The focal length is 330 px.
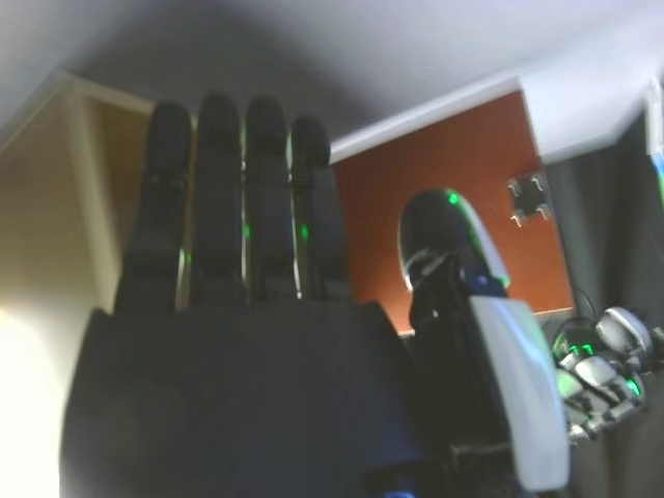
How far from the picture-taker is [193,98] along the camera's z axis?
27.1cm

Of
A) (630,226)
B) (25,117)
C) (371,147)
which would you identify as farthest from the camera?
(630,226)

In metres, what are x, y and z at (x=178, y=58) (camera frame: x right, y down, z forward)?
(-0.108, -0.146, 0.223)

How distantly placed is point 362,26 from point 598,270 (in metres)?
0.744

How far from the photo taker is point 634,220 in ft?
2.169

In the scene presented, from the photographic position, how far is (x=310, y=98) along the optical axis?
31.0cm

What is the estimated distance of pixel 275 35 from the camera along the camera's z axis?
0.222 metres

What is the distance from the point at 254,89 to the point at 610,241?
2.563 ft

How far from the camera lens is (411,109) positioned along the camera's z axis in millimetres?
368

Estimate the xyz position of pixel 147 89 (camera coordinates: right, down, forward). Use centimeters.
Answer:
(-14.4, -13.8, 24.8)

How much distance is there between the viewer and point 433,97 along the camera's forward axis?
35.0cm

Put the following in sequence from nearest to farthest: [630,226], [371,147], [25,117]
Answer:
[25,117] < [371,147] < [630,226]

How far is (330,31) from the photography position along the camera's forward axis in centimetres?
22.8

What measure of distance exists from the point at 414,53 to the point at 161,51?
196 mm

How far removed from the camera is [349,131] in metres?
0.397

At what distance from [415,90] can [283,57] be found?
14.9 cm

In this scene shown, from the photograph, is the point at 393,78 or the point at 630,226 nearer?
the point at 393,78

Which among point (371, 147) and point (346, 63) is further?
point (371, 147)

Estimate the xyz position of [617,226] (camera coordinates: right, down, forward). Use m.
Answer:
(0.607, -0.087, 0.676)

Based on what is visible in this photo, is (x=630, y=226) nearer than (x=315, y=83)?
No

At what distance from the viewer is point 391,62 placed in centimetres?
27.8

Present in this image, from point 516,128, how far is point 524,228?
10.0 centimetres

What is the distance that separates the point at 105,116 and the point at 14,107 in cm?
7.6
